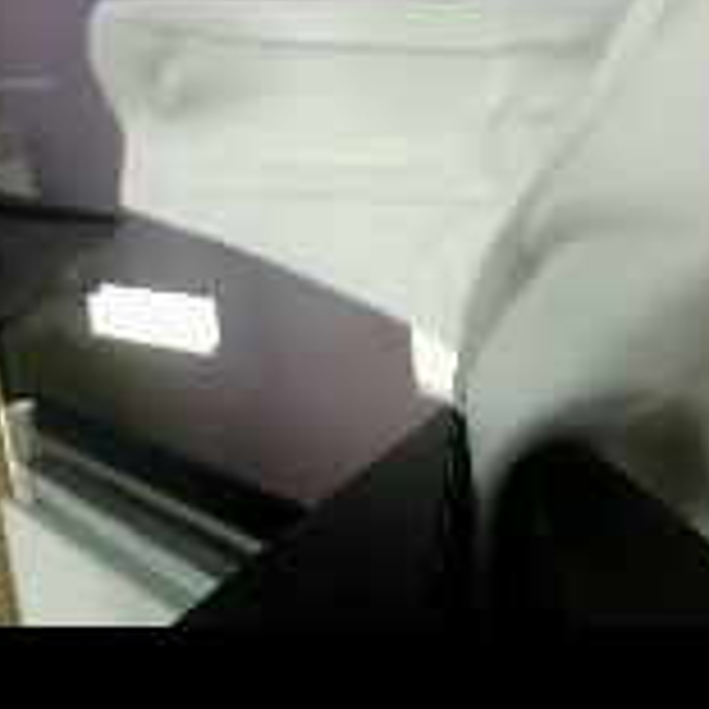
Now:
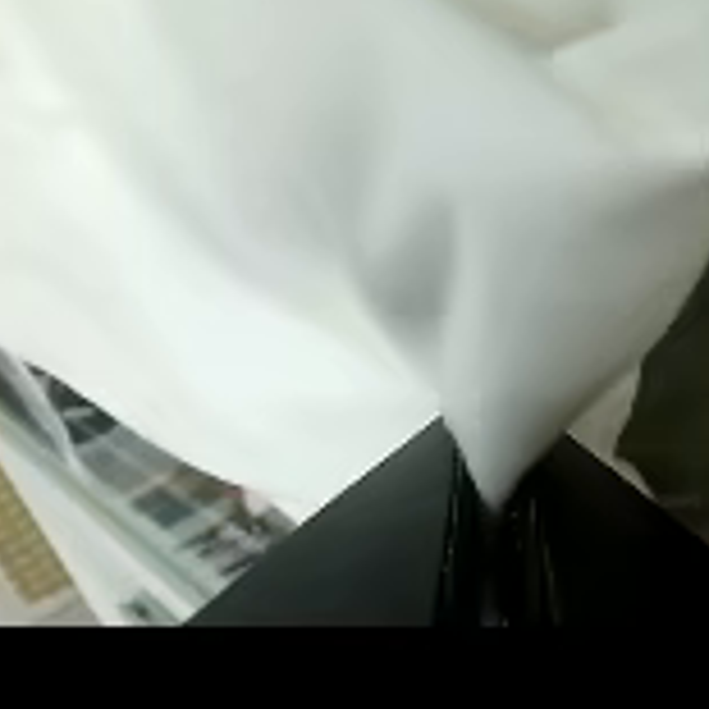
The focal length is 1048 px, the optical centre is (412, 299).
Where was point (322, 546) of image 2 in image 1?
on the gripper
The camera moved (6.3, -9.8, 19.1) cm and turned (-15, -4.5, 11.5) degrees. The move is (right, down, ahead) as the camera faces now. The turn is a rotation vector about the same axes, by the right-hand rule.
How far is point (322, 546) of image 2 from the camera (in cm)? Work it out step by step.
In image 1: it moves with the camera, so can't triangulate
Depth ≈ 11.9 cm
